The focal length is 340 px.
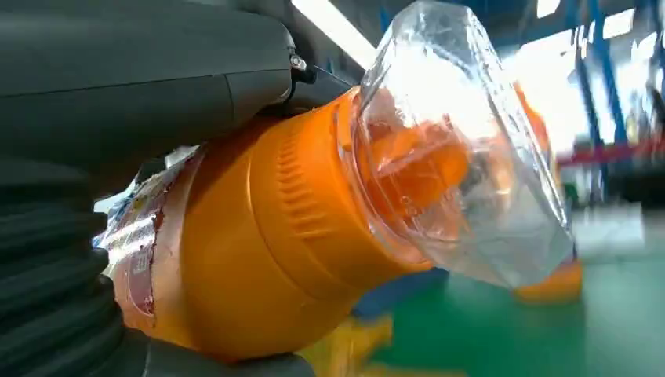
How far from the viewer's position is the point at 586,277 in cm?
42.5
